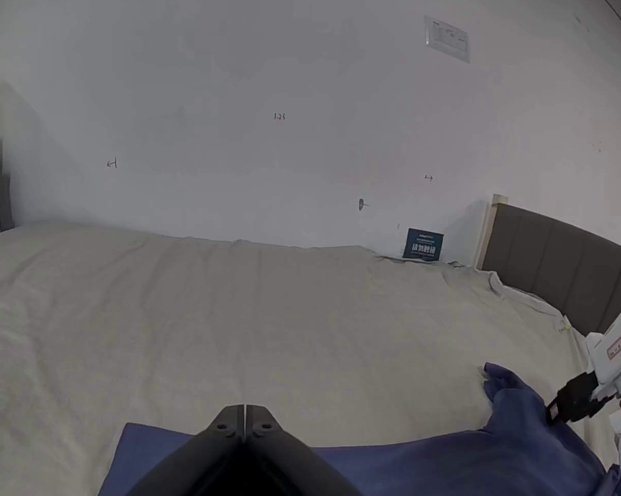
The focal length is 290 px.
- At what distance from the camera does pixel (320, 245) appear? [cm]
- It's roughly 113 cm from the lens.
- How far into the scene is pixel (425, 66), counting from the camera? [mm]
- It's 998 mm away.
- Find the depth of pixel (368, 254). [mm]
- Somewhere near 1051 mm.
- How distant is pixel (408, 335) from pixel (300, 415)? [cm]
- ~30 cm
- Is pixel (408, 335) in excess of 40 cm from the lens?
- yes
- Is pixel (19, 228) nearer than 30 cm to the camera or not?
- no
